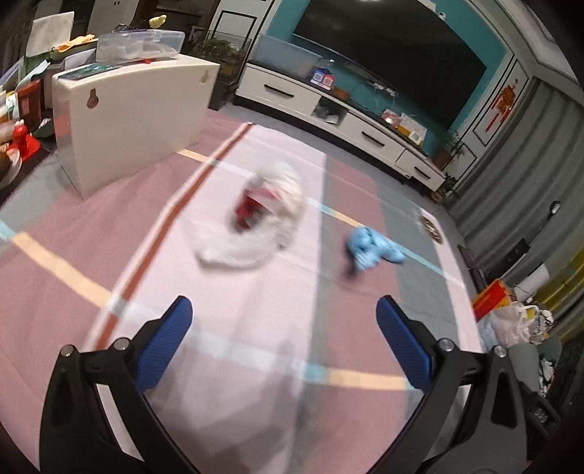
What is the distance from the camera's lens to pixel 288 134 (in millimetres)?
1510

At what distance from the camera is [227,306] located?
164 mm

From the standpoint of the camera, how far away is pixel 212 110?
370 millimetres

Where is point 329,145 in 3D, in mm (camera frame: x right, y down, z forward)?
(377, -725, 1694)

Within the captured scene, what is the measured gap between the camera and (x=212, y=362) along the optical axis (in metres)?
0.132

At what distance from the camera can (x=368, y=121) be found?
153.4cm

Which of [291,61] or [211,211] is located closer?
[211,211]

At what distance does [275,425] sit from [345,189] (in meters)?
0.341

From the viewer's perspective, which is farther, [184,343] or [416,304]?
[416,304]

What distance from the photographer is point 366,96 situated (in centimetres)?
160.7

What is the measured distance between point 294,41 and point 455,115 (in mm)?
1656

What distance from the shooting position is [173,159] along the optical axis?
0.801 feet

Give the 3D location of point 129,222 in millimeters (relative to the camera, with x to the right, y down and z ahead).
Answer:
(-139, -11, 168)

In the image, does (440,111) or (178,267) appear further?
(440,111)

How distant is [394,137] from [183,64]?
6.151ft

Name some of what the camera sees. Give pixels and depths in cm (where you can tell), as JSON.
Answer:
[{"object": "crumpled white plastic bag", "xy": [263, 222], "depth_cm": 19.3}, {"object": "crinkled light-blue wad", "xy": [372, 246], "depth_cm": 23.9}, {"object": "big dark screen", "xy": [394, 55]}, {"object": "smooth cream curved panel", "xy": [135, 120], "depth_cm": 16.0}]

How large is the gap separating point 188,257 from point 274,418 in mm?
145

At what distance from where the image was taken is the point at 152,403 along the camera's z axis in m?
0.095
